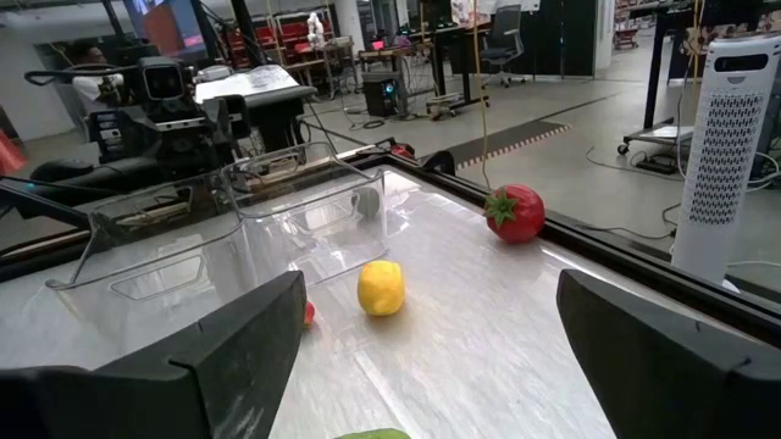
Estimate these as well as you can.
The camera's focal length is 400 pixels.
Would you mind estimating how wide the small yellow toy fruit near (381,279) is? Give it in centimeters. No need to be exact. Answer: 5 centimeters
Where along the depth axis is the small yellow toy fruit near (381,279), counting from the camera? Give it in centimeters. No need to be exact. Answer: 38 centimeters
